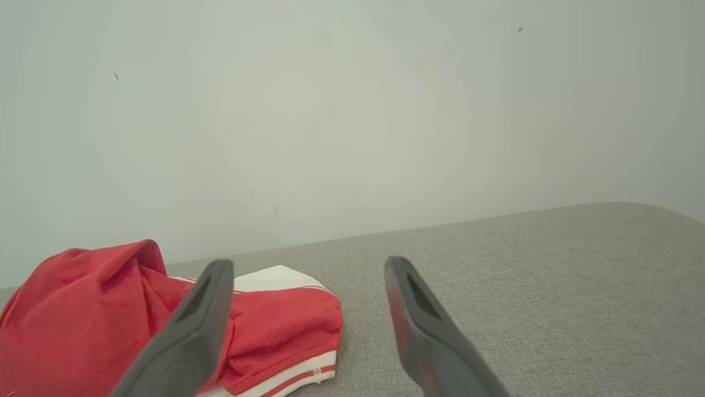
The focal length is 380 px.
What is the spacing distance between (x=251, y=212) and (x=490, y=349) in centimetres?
46.6

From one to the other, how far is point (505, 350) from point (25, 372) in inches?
11.68

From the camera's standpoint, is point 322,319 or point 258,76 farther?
point 258,76

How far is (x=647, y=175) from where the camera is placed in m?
0.626

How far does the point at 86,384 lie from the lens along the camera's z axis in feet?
0.623

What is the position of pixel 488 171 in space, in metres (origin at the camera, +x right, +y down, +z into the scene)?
(0.210, -0.040, 0.620)

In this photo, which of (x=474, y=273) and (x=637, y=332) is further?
(x=474, y=273)

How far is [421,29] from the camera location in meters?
0.568

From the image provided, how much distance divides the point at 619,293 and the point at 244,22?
54.4cm

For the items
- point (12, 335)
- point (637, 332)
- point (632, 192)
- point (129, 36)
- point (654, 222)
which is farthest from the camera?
point (632, 192)

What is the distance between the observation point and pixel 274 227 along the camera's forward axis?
2.091 ft

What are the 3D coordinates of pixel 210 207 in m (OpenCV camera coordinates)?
(-0.238, 0.013, 0.625)

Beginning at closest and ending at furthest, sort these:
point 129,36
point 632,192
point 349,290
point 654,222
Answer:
point 349,290 → point 654,222 → point 129,36 → point 632,192

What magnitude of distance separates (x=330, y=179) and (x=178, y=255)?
0.303 meters

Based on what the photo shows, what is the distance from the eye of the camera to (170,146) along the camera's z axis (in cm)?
59.9

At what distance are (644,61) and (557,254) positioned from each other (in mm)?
390

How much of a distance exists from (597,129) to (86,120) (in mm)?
778

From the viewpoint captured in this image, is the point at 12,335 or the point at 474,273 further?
the point at 474,273

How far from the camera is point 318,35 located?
0.565 m

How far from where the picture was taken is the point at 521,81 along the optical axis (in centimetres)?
58.8

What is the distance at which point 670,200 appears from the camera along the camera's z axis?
635 mm

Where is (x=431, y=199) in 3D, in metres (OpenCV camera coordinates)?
(0.126, 0.003, 0.631)

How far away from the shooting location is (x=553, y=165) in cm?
62.0
